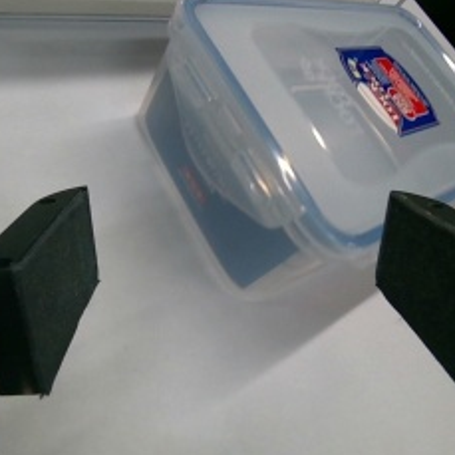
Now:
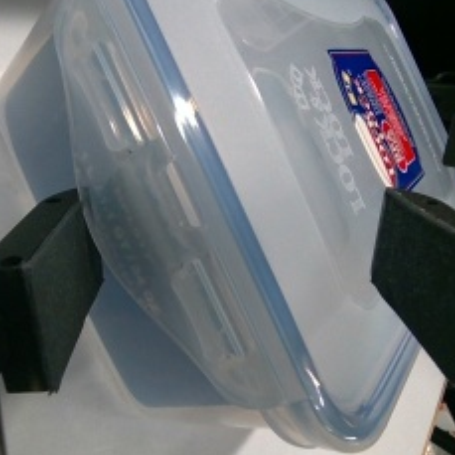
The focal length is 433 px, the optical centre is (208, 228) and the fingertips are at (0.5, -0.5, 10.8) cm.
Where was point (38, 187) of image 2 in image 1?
[167, 159]
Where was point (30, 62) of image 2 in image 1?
[158, 86]
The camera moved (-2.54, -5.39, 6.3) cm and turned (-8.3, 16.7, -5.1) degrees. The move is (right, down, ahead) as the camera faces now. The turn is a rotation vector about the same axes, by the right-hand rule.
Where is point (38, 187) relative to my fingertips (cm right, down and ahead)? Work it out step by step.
Match in image 1: (167, 159)
Lens distortion: small
With the camera's turn undone = (167, 159) rotated by (8.3, -16.7, 5.1) degrees = (38, 75)
Shift in y = 75 - 187 = -112 px
Pixels from centre = 75 - 228 = -153 px
Depth = (focal length · move down - pixels from centre · move ahead) / shift = (433 · (-5.39) - (-153) · 6.3) / (-112) = (-2333.87 - (-963.9)) / (-112) = -1369.97 / (-112) = 12.2 cm
Right of the camera = (x - centre x) · depth / focal length = (38 - 208) · 12.2 / 433 = -4.8 cm
Down from the camera = (y - centre y) · depth / focal length = (187 - 228) · 12.2 / 433 = -1.2 cm
From the fingertips = (right, down, depth) - fingertips = (-4.8, -1.2, 12.2) - (0.5, -0.5, 10.8) = (-5.3, -0.7, 1.4) cm
Between the fingers? no
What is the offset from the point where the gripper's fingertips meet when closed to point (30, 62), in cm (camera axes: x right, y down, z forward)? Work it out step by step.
Match in image 1: (158, 86)
Lens distortion: small
With the camera's turn undone = (158, 86) rotated by (8.3, -16.7, 5.1) degrees = (32, -13)
Shift in y = -13 - 62 = -75 px
Pixels from centre = -13 - 228 = -241 px
Depth = (focal length · move down - pixels from centre · move ahead) / shift = (433 · (-5.39) - (-241) · 6.3) / (-75) = (-2333.87 - (-1518.3)) / (-75) = -815.57 / (-75) = 10.9 cm
Right of the camera = (x - centre x) · depth / focal length = (30 - 208) · 10.9 / 433 = -4.5 cm
Down from the camera = (y - centre y) · depth / focal length = (62 - 228) · 10.9 / 433 = -4.2 cm
From the fingertips = (right, down, depth) - fingertips = (-4.5, -4.2, 10.9) - (0.5, -0.5, 10.8) = (-5.0, -3.7, 0.1) cm
Between the fingers? no
